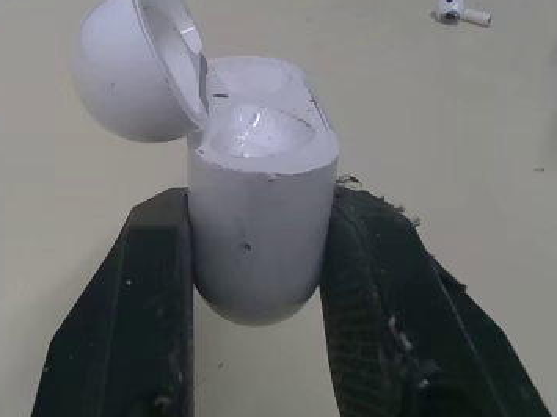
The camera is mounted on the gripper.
[request] As seen in the photo, which lies farther from the camera: the spot at pixel (383, 387) or the spot at pixel (276, 93)?
[reply] The spot at pixel (276, 93) is further.
[request] Need to know how much deeper the spot at pixel (556, 79) is than the spot at pixel (355, 276). Report lengths in millimeters.
[reply] About 226 mm.
[request] Judge whether the spot at pixel (102, 315) lies more than 40 mm away from the camera. (yes/no)
[reply] yes
[request] Who's farther from the camera here, the spot at pixel (13, 308) or the spot at pixel (247, 182)?
[reply] My answer is the spot at pixel (13, 308).
[request] How far are the spot at pixel (13, 308) and the spot at pixel (556, 79) from each other? Report lengths in millimeters.
[reply] Approximately 264 mm.
[request] How distant is the spot at pixel (383, 387) from the spot at pixel (102, 315)? Report lengths in millimeters.
[reply] ~31 mm
[request] how far apart the spot at pixel (276, 93) and the spot at pixel (355, 276)
Report lengths in millimeters.
[reply] It comes to 29 mm.
